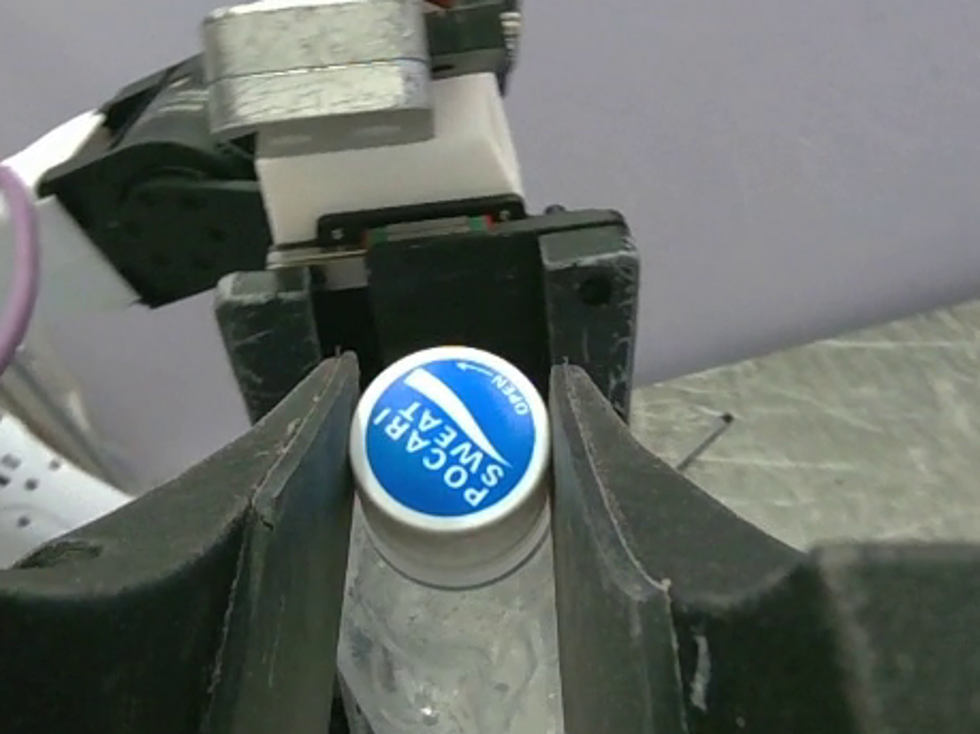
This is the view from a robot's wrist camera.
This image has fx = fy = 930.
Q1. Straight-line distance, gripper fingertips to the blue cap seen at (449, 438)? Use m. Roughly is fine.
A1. Around 0.02 meters to the blue cap seen at (449, 438).

